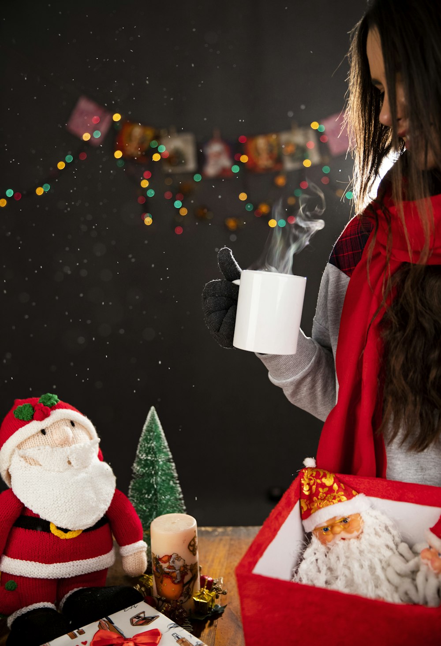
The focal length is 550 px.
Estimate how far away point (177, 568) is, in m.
0.907
